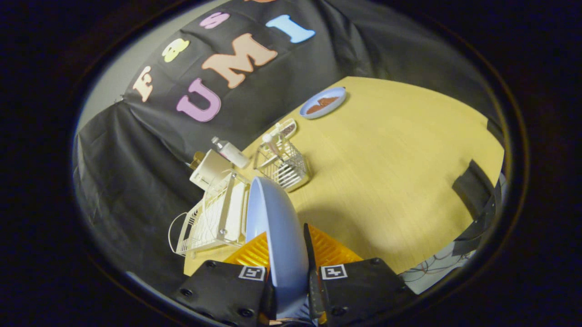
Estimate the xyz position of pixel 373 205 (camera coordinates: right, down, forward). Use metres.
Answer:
(0.122, 0.063, 0.200)

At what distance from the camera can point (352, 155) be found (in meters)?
0.308

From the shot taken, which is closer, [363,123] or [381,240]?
[381,240]

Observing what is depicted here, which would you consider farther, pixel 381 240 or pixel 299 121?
pixel 299 121

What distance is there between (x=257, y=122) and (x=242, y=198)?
2.057 feet

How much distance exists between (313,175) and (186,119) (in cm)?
97.4

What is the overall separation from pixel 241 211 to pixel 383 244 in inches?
14.44

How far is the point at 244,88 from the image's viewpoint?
2.339 feet

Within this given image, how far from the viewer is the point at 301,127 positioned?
590 mm

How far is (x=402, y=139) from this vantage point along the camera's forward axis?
0.804ft

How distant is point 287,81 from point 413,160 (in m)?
0.800

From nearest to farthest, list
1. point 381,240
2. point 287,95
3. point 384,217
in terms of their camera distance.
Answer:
point 381,240
point 384,217
point 287,95

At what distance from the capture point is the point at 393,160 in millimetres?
232

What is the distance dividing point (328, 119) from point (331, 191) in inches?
13.58

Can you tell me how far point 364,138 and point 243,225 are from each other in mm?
386

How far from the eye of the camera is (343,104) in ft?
1.665

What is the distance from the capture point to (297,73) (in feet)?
2.216

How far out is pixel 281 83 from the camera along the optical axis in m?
0.721

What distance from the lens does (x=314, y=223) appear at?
0.239 meters

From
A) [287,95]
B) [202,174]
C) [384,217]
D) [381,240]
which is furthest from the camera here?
[287,95]

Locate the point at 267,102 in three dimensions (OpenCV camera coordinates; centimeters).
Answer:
(-16.3, -45.7, 79.9)

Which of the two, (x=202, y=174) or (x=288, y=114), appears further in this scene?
(x=288, y=114)

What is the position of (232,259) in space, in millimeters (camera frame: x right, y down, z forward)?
(-43, 73, 79)
